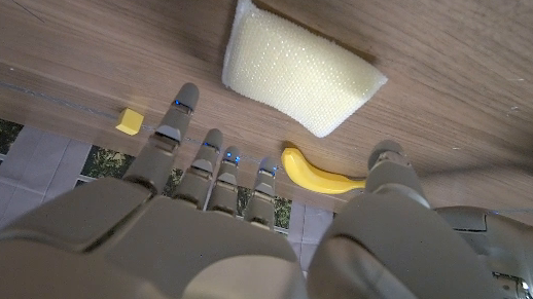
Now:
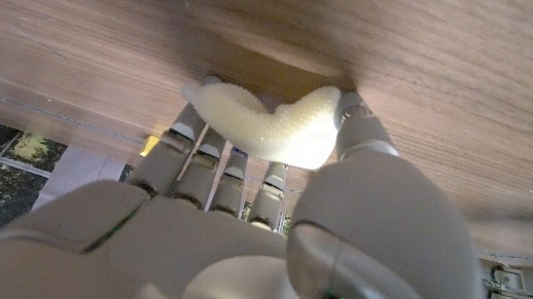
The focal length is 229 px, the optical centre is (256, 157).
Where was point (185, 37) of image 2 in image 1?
[176, 2]
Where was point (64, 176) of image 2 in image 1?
[21, 158]
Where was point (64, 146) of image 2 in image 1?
[19, 126]
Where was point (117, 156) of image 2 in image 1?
[84, 135]
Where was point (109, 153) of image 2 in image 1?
[74, 132]
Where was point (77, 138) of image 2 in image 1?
[37, 114]
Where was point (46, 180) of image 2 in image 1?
[0, 163]
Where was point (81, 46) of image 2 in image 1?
[63, 7]
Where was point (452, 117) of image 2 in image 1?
[395, 82]
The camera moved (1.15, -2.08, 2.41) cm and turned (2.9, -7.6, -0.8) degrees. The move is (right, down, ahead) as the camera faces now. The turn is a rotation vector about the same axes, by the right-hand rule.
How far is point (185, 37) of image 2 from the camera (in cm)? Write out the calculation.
Match in image 1: (176, 2)
Lens distortion: small, but non-square pixels can throw off triangulation
Depth by eye ≈ 13.9 cm
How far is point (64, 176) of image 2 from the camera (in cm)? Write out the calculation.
Match in image 1: (21, 158)
Lens distortion: small
Without the rotation = (21, 158) rotated by (-2.9, 7.6, 0.8) degrees = (76, 166)
Parallax in x = 76 - 64 = 12 px
Pixels from centre = 76 - 256 = -180 px
Depth = (focal length · move right - pixels from centre · move ahead) / parallax = (229 · 1.15 - (-180) · 2.41) / 12 = (263.35 - (-433.8)) / 12 = 697.15 / 12 = 58.1 cm
